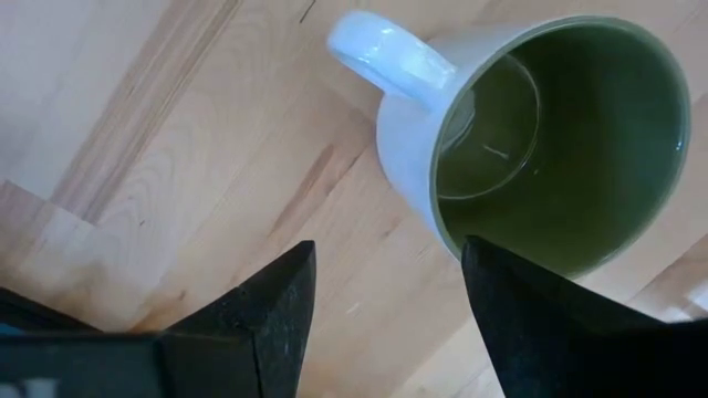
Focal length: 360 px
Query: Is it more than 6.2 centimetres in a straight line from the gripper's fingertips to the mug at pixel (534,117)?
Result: yes
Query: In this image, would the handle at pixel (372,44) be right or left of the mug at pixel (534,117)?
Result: left
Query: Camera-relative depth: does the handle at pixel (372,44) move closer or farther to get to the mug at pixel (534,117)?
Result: farther
